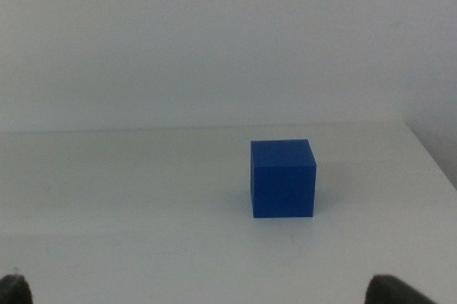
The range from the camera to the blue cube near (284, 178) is 43.4 cm.
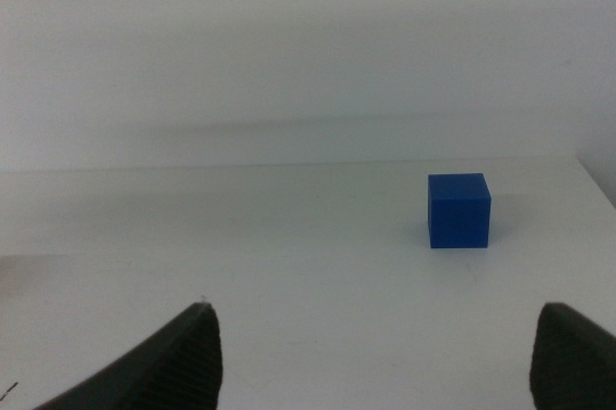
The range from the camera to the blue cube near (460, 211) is 43.4 cm.
